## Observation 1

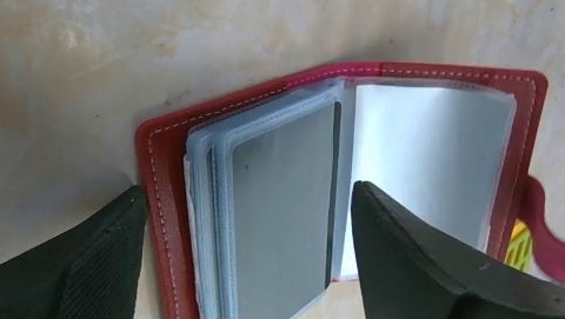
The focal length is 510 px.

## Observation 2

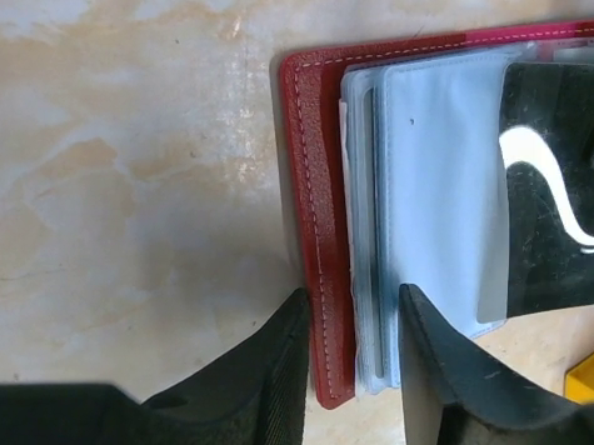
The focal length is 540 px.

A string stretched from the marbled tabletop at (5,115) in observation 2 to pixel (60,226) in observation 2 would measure 0.024 meters.
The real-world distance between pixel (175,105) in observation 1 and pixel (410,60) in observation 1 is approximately 0.124 meters.
